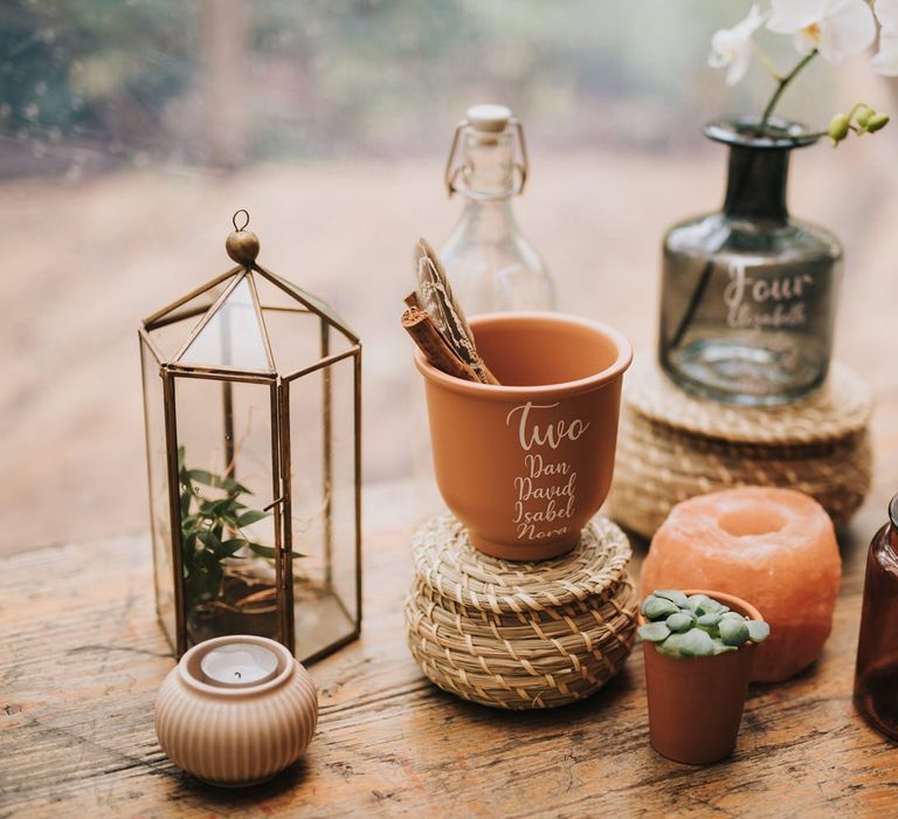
To pick up the brass geometric lantern, how wide is it across? -> about 0.115 meters
To pick up the terracotta cup at (530, 432), how wide is it across? -> about 0.130 meters
Calculate the distance from the woven seagrass basket at (737, 447) to the brass geometric lantern at (254, 460). -> about 0.305 meters
Depth-wise, the terracotta cup at (530, 432) or the woven seagrass basket at (737, 447): which comes first? -> the terracotta cup
How do the woven seagrass basket at (737, 447) and the pink salt candle holder at (755, 566) compare in size? Which is bigger? -> the woven seagrass basket
